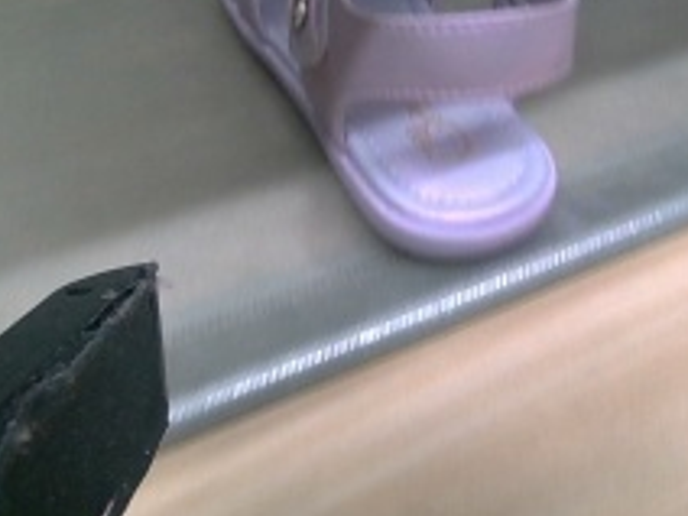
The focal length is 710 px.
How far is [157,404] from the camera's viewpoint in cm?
9.7

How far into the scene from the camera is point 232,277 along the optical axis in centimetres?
18.3

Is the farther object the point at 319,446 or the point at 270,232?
the point at 270,232

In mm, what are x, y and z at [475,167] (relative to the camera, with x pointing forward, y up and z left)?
(179, 23, -34)

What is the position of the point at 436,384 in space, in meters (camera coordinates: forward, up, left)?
(0.166, -0.030, -0.022)

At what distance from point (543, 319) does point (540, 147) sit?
0.046 meters

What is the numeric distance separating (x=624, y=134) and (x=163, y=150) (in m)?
0.138

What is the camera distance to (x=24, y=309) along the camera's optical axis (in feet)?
0.593

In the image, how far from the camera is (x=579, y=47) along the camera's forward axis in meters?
0.234

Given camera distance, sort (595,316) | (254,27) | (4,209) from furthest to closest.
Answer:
(254,27) → (4,209) → (595,316)

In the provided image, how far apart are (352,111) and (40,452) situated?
0.137m

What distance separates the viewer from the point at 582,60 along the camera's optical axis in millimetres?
230

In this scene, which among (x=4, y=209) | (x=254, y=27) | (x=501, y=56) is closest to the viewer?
(x=501, y=56)

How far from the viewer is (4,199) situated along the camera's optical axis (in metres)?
0.203

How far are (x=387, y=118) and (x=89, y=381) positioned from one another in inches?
5.03

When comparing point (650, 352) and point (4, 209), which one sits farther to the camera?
point (4, 209)

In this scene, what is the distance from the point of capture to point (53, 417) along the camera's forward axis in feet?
0.235

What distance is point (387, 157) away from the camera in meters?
0.181

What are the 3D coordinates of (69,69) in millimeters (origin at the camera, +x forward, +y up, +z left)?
(234, 60, 87)

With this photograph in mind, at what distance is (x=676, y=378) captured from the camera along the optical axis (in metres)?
0.164

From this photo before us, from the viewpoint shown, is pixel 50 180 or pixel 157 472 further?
pixel 50 180

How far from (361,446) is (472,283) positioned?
4.7cm
